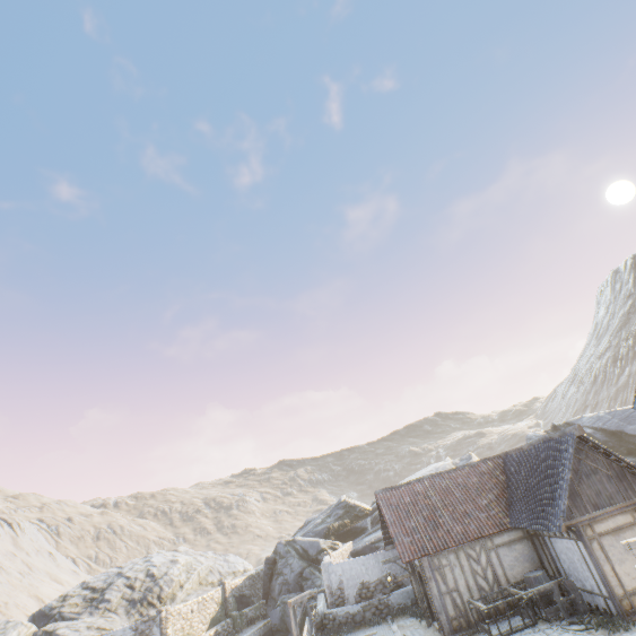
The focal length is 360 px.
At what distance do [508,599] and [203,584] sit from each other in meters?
30.0

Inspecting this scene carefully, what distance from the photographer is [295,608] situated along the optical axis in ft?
51.7

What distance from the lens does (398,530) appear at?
59.2 feet

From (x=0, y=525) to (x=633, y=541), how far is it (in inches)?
4042

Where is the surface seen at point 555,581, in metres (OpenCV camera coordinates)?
(9.60, 10.54, 14.48)

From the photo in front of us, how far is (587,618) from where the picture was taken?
13252 mm

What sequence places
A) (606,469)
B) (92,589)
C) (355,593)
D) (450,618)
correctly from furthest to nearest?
(92,589) > (355,593) > (450,618) > (606,469)

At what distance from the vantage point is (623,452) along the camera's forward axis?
27098 mm

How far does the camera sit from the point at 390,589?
21369 millimetres

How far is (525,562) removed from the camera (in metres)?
16.4

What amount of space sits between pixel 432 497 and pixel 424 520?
1497 mm

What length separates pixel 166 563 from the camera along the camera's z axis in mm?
36042

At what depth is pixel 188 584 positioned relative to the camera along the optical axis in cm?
3333

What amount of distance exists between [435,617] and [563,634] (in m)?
5.35

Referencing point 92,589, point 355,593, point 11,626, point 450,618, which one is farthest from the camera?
point 92,589

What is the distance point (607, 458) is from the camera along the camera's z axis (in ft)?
47.4

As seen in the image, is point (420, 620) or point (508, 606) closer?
point (508, 606)

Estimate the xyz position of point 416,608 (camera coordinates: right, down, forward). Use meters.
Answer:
(5.49, 15.84, 20.17)

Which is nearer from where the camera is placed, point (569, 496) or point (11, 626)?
point (569, 496)

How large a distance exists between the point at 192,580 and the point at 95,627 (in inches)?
345

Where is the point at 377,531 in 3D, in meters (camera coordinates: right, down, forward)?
(5.69, 19.56, 33.80)

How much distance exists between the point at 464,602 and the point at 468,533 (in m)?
2.60

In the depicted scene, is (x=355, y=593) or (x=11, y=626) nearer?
(x=355, y=593)
